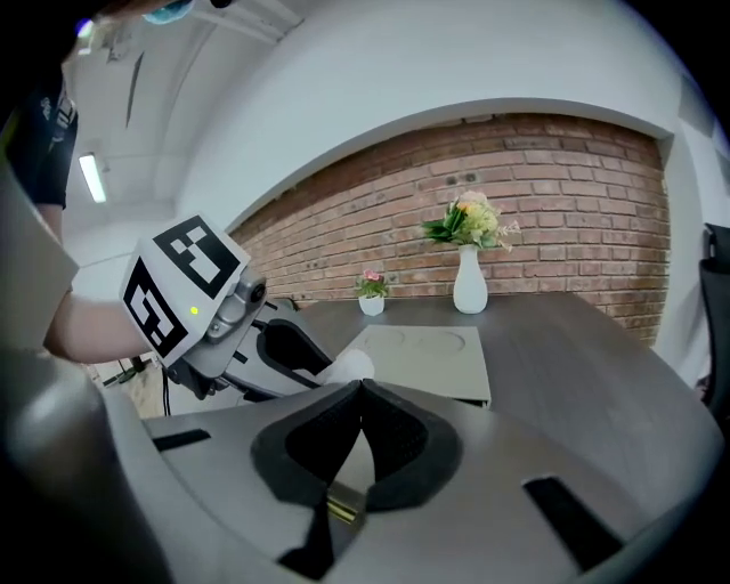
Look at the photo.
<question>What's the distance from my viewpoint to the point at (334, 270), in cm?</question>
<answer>Roughly 88 centimeters from the viewpoint.</answer>
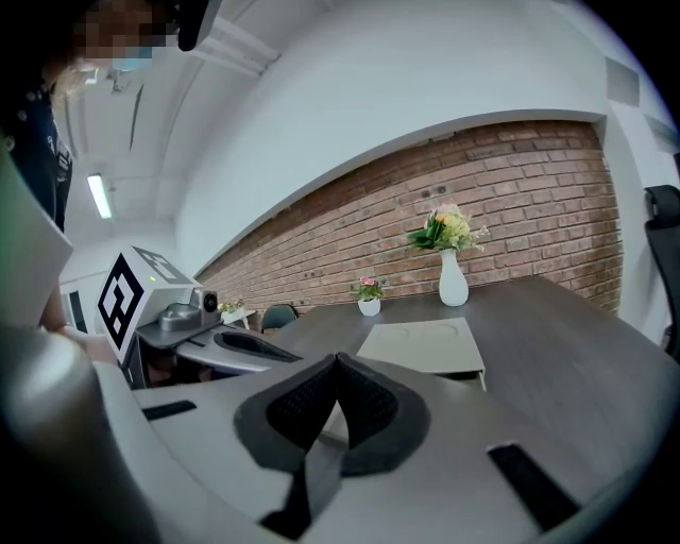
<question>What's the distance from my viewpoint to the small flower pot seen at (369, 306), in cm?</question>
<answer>Roughly 64 centimeters from the viewpoint.</answer>
